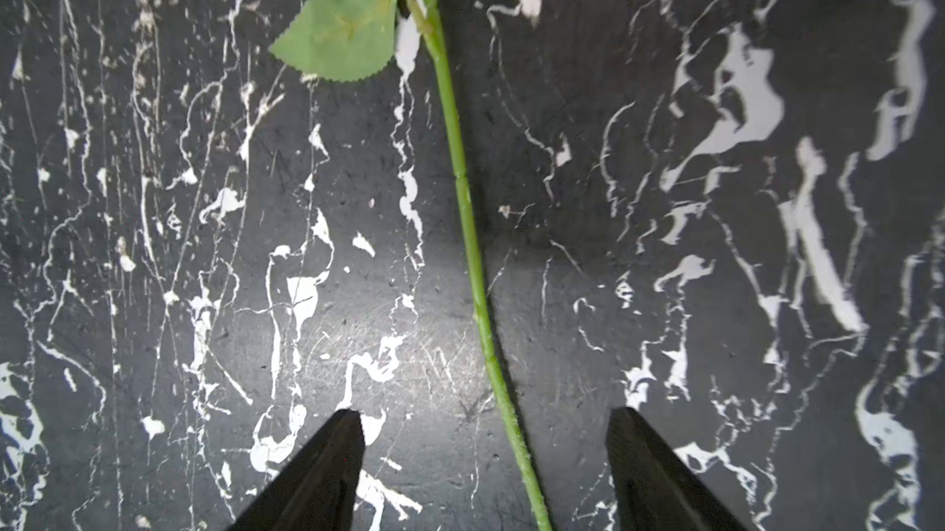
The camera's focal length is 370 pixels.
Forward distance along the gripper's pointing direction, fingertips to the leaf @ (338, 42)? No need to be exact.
9 cm

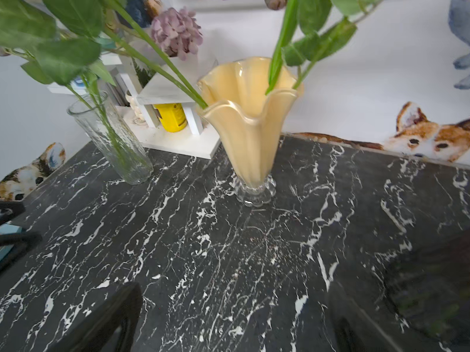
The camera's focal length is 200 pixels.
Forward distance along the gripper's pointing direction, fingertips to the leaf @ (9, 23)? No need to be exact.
9 cm

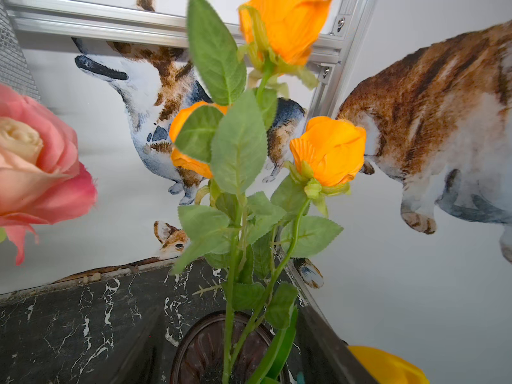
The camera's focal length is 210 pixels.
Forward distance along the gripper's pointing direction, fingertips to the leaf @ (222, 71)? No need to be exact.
6 cm

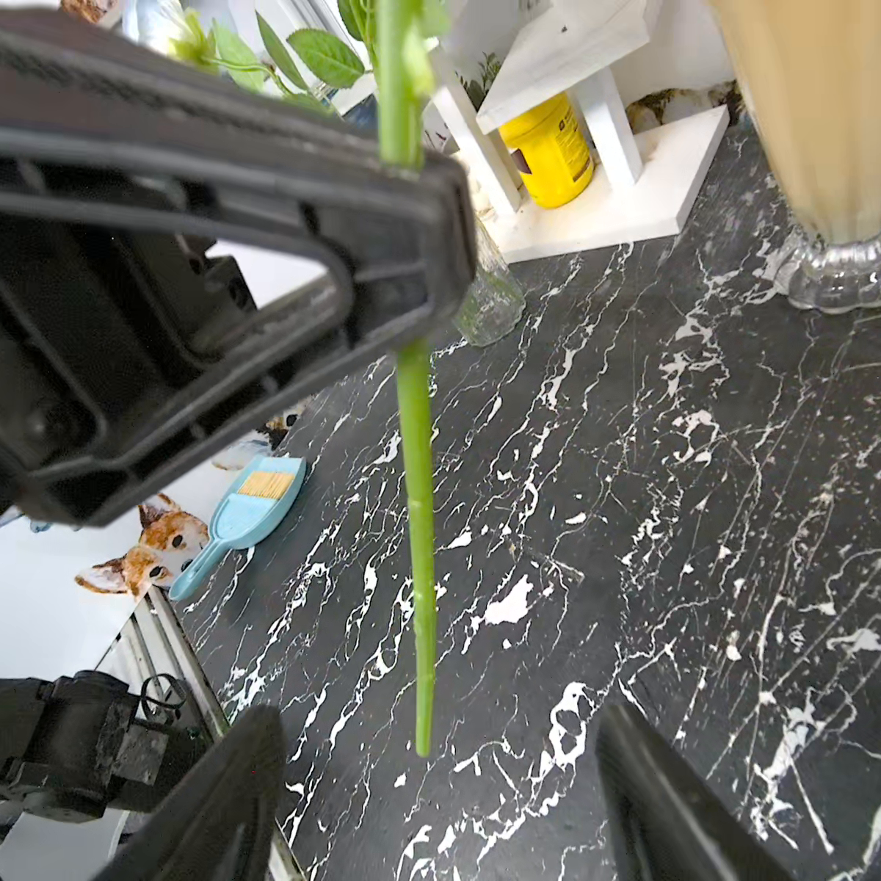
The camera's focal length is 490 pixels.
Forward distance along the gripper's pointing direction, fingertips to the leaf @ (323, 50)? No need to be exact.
36 cm

